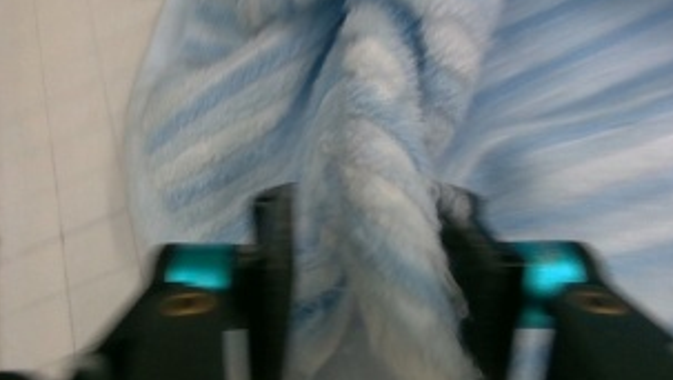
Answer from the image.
Distance from camera to the point at [423, 203] minus distance to the point at [207, 301]: what is it, in centimeters? Digits only.
2.6
depth of the towel at [616, 74]
In centimeters, please. Digits only.
14.9
How far away from the viewer does the point at [125, 96] sit, in centimeters? Digits only.
17.6
Estimate the distance from the camera to the point at [67, 123]. In centimeters, please. Digits only.
17.4
